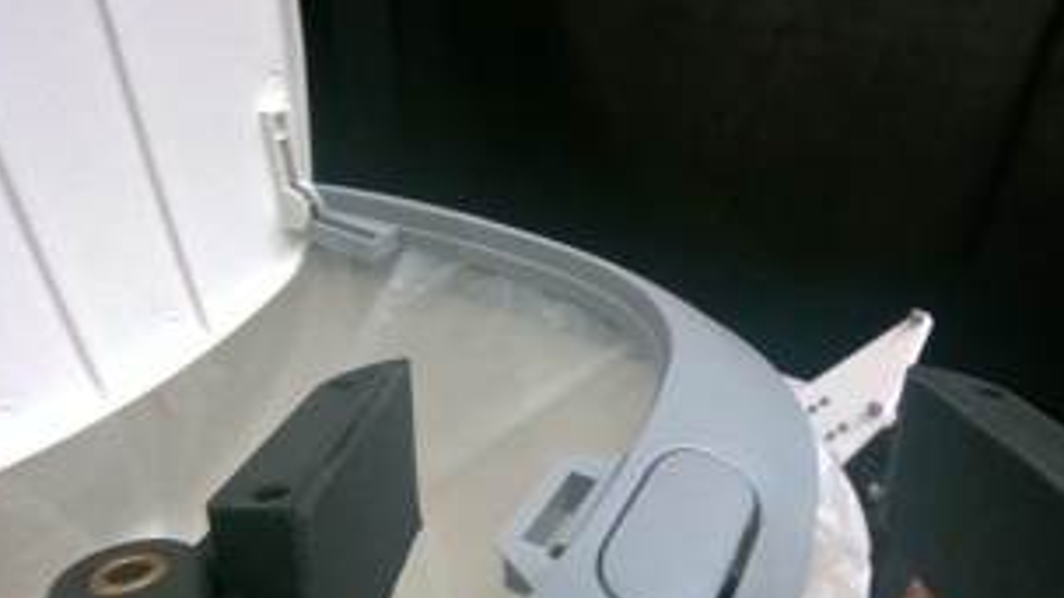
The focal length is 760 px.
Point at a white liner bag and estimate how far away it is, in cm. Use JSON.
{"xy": [491, 375], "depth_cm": 23.9}
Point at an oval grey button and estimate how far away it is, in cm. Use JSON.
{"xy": [677, 540], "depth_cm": 12.8}
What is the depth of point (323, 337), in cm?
24.9
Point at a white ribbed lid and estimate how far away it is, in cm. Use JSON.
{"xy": [36, 197], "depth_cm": 16.0}
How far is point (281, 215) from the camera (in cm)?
22.2
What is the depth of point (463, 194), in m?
1.422
